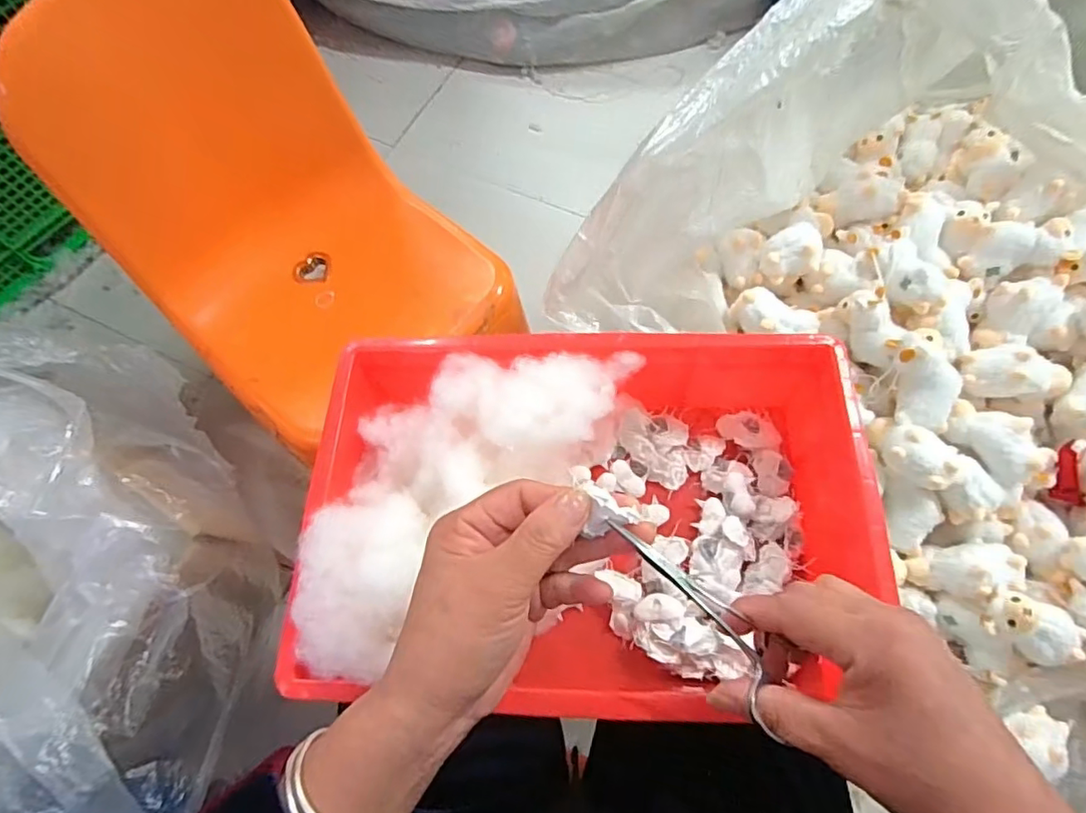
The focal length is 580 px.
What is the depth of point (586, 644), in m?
0.351
